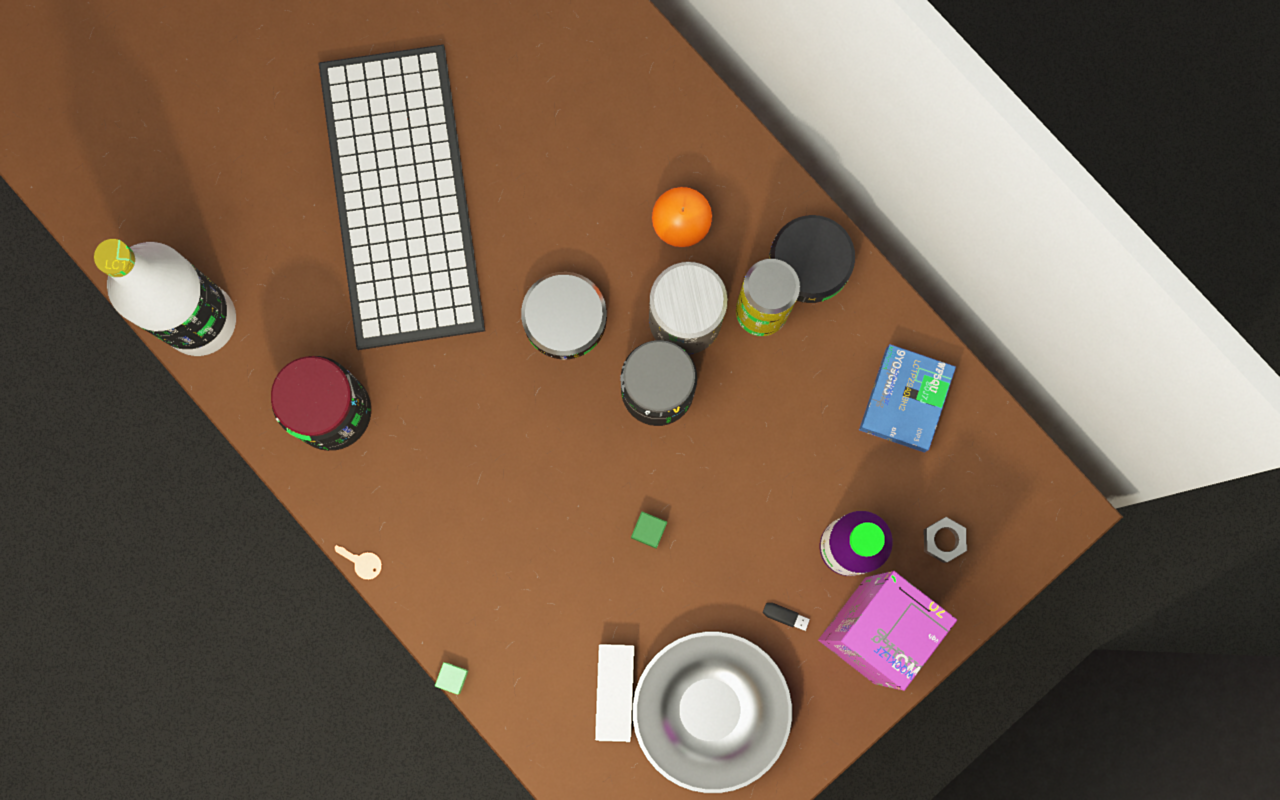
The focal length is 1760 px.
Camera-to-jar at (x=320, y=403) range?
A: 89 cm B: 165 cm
B: 165 cm

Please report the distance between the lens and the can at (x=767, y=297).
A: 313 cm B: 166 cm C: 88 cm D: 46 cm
B: 166 cm

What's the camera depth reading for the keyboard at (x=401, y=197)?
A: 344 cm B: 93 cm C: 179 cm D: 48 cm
C: 179 cm

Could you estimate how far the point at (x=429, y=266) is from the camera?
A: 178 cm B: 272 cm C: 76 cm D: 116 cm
A: 178 cm

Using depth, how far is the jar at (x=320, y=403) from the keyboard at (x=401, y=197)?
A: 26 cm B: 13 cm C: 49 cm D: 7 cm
A: 26 cm

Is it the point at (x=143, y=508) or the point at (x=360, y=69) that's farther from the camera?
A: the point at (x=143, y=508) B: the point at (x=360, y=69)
A: the point at (x=143, y=508)

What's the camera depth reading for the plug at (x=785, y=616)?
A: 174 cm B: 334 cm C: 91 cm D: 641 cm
A: 174 cm

